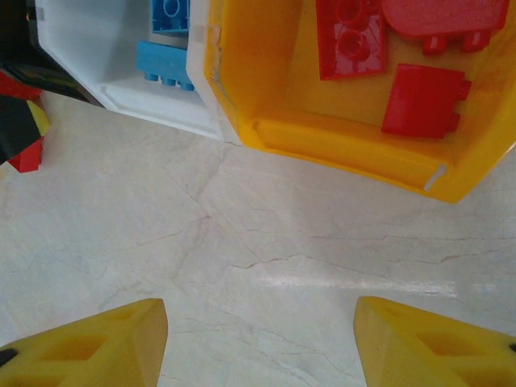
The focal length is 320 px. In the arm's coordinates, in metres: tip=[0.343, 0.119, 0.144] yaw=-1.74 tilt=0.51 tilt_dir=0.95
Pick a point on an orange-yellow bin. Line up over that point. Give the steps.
Orange-yellow bin: at (339, 146)
Where the gripper would land: (348, 203)
Error right in the picture: about 0.002 m
Error up in the picture: about 0.041 m
Picture right, in the arm's axes = (cos(yaw), sin(yaw)) = (cos(-1.74), sin(-1.74)) = (-0.168, -0.986)
Picture up, in the arm's axes = (-sin(yaw), cos(yaw)) = (0.986, -0.168)
Move = error right * picture right + error up * picture up = 0.002 * (-0.168, -0.986) + 0.041 * (0.986, -0.168) = (0.040, -0.009) m
New position = tip + move = (0.343, 0.119) + (0.040, -0.009) = (0.383, 0.110) m
Length of the move = sqrt(0.040^2 + (-0.009)^2) = 0.041 m
Already lined up (within 0.02 m)? 0.041 >= 0.02, so no
